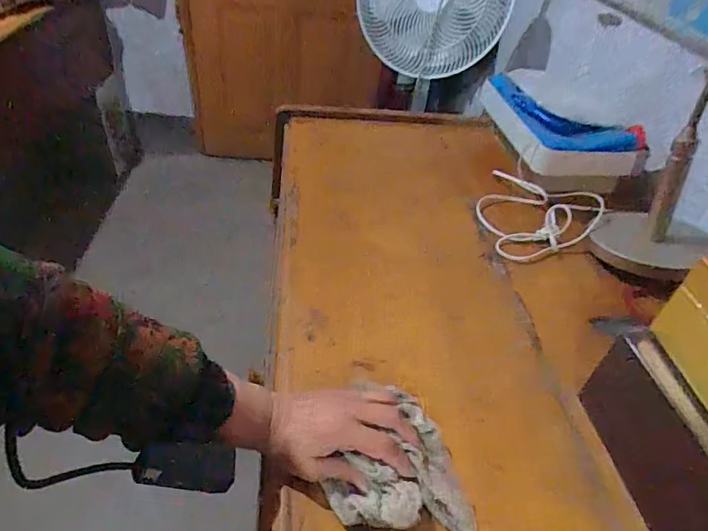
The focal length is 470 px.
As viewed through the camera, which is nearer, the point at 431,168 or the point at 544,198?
the point at 544,198

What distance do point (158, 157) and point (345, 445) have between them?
1910mm

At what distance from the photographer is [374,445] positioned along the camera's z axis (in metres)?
0.407

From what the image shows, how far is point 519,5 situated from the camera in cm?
130.8

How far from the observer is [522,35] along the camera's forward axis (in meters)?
1.445

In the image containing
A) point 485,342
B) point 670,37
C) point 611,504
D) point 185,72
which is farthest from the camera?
point 185,72

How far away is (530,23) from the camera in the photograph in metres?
1.407

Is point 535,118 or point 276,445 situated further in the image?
point 535,118

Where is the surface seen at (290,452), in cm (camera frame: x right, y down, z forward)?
(-5.5, 16.2, 40.8)

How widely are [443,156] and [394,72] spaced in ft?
1.809

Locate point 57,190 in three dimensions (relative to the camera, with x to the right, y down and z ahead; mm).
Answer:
(-940, -239, 1494)

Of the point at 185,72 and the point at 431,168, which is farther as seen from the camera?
the point at 185,72

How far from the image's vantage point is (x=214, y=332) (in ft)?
1.924

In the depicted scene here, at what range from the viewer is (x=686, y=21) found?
2.745 feet

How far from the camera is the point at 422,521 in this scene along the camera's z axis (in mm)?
402

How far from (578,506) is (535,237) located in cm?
39.6

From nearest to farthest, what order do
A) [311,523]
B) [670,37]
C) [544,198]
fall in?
[311,523]
[544,198]
[670,37]

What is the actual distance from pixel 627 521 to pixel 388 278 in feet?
1.170

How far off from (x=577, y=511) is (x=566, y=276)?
1.083ft

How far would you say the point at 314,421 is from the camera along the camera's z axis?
1.372 ft

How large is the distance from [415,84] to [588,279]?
94.8 cm

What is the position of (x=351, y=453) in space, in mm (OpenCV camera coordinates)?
(-3, 161, 404)

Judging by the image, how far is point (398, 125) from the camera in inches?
37.25
